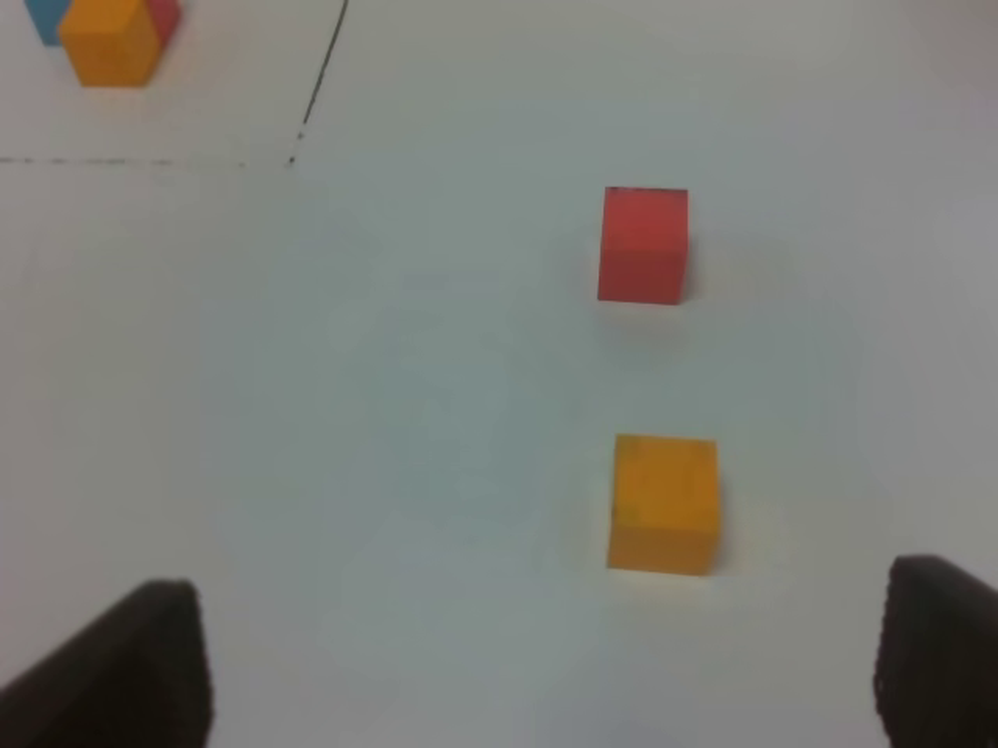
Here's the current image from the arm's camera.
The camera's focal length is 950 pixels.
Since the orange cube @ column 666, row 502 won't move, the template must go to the right in the image to meet it.
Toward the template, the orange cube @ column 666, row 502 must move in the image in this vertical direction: up.
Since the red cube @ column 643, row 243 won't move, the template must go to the right in the image to meet it.
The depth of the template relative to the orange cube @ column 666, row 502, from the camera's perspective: farther.
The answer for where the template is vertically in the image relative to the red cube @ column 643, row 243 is up.
